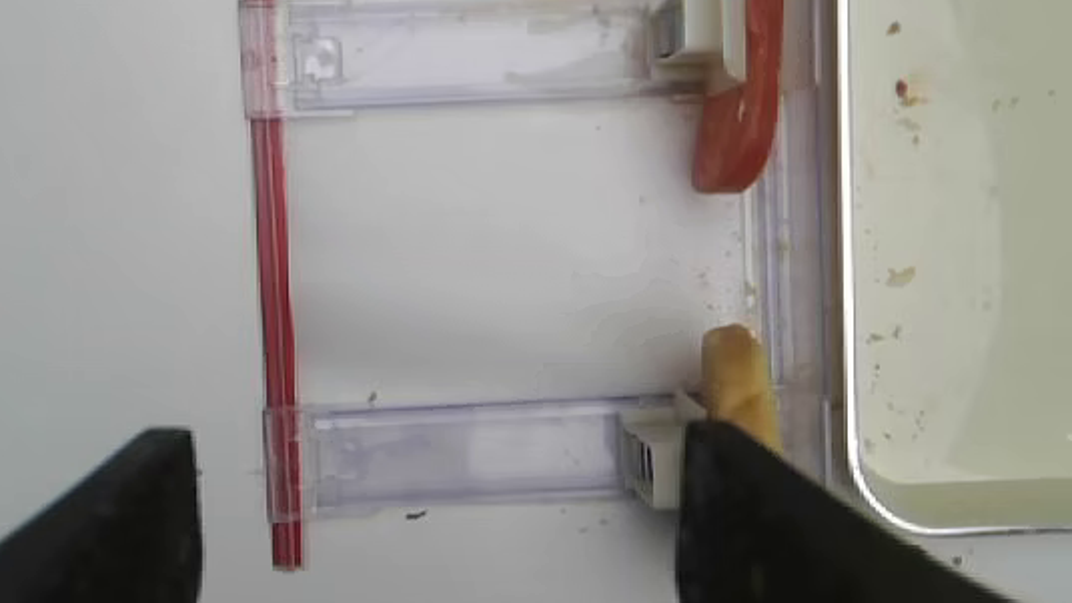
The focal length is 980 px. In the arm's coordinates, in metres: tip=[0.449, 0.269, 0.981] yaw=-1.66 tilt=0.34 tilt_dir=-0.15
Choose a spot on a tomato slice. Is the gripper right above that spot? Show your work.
Tomato slice: at (740, 115)
Spot straight below the gripper: (418, 330)
Gap right in the picture ≈ 0.093 m
Gap up in the picture ≈ 0.067 m
Picture right, in the arm's axes = (cos(yaw), sin(yaw)) = (cos(-1.66), sin(-1.66)) = (-0.089, -0.996)
Picture up, in the arm's axes = (-sin(yaw), cos(yaw)) = (0.996, -0.089)
Move = gap right * picture right + gap up * picture up = 0.093 * (-0.089, -0.996) + 0.067 * (0.996, -0.089) = (0.058, -0.099) m
New position = tip + move = (0.449, 0.269) + (0.058, -0.099) = (0.507, 0.170) m
Length of the move = sqrt(0.058^2 + (-0.099)^2) = 0.115 m
Lined up (within 0.02 m)? 0.115 >= 0.02, so no
